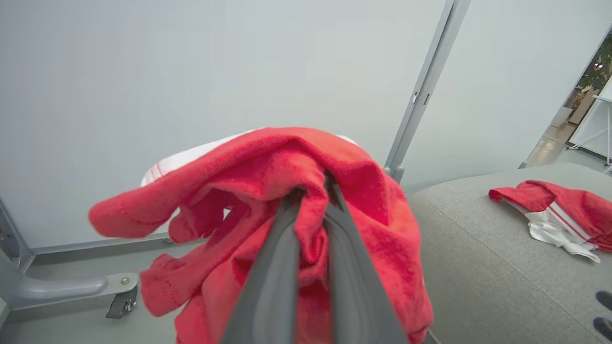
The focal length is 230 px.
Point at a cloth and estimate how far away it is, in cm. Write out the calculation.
Position in the image: (566, 221)
Endpoints: (544, 241), (561, 186)
Apparent size = sqrt((561 - 544)^2 + (241 - 186)^2) = 58 px
Physical size: about 10.0 cm
Distance from the camera = focal length * physical size / apparent size = 230 * 10.0 / 58 = 39.7 cm
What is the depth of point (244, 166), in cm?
8.9
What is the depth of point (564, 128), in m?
3.68
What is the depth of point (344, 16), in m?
0.49
